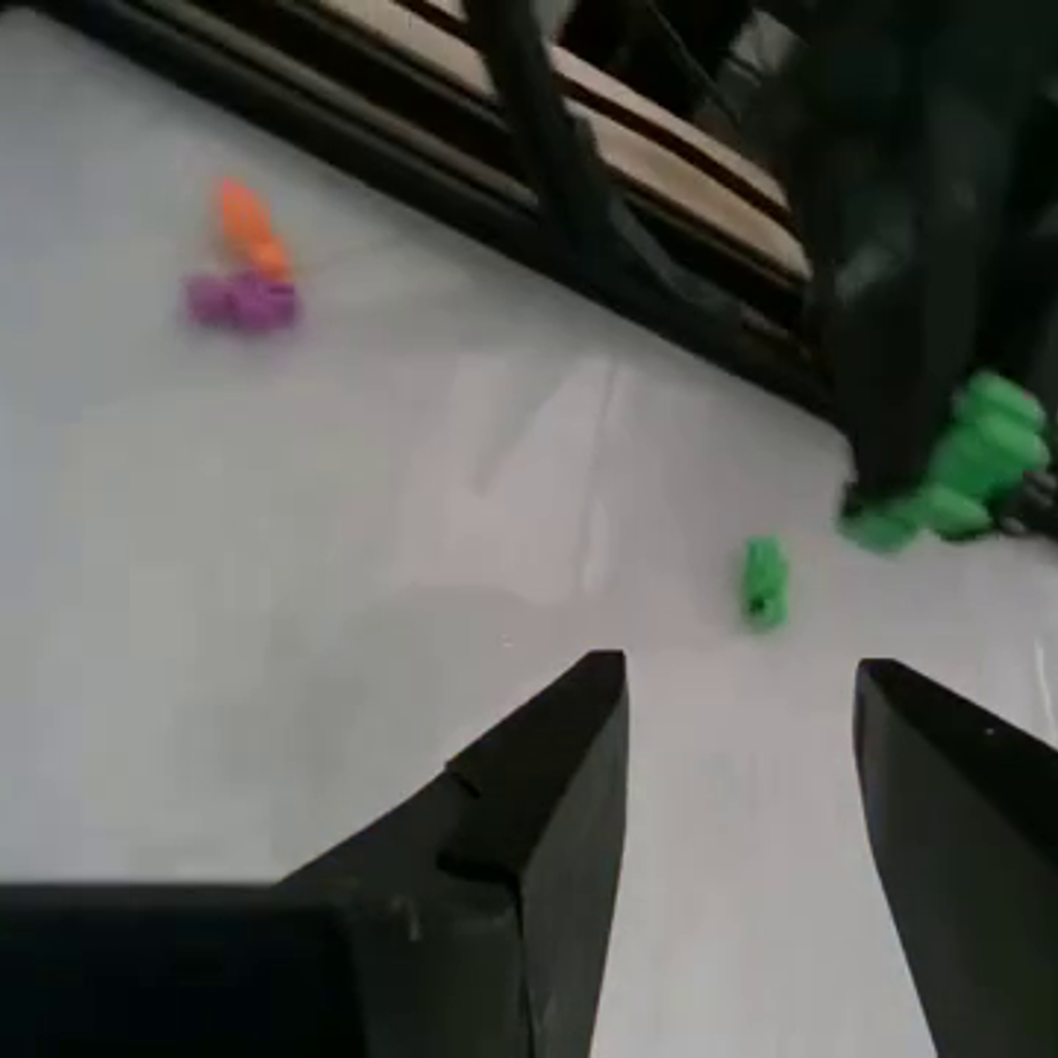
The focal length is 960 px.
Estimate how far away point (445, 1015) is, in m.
0.046
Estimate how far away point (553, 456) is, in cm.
35.6
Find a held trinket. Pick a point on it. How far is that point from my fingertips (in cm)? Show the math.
Where the fingertips would meet: pixel (753, 694), depth ≈ 10.9 cm
Held trinket: pixel (956, 465), depth ≈ 14.0 cm
Ahead = object depth - fingertip depth = 14.0 - 10.9 = 3.1 cm
Right of the fingertips ≈ 3.3 cm
Down from the fingertips ≈ -2.8 cm
Straight-line distance = √(ahead² + right² + down²) = √(3.1² + 3.3² + (-2.8)²) = 5.3 cm
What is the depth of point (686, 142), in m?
0.510
